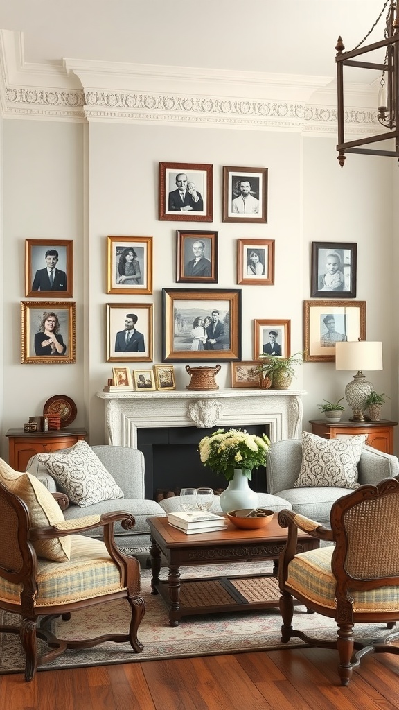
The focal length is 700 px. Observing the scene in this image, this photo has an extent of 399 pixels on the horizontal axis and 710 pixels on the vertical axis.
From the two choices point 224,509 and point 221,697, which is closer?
point 221,697

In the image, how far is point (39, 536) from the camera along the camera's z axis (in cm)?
338

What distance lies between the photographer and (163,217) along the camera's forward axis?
6.48m

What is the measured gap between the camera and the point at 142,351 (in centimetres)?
649

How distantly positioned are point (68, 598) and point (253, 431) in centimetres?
346

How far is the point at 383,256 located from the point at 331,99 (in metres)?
1.65

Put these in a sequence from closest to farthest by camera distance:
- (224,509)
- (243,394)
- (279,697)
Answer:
1. (279,697)
2. (224,509)
3. (243,394)

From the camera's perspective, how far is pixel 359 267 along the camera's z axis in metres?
7.09

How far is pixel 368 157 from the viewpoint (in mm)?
7105

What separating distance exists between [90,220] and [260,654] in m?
4.12

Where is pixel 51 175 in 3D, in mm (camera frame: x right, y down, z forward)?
(-1373, -1662, 6465)

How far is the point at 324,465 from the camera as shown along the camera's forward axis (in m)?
5.66

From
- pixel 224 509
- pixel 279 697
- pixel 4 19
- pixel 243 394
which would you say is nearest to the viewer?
pixel 279 697

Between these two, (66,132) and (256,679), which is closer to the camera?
(256,679)

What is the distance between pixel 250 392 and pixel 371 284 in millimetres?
1827

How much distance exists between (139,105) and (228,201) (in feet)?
3.91

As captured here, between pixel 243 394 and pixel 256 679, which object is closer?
pixel 256 679

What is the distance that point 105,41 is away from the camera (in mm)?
5824

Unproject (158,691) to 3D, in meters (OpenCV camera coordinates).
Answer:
(-0.19, 1.56, 3.23)

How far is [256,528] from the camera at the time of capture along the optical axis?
430 cm

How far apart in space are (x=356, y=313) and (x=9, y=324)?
3.40 meters

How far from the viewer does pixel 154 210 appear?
6.49 meters

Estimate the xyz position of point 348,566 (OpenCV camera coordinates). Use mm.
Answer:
(702, 996, 3289)
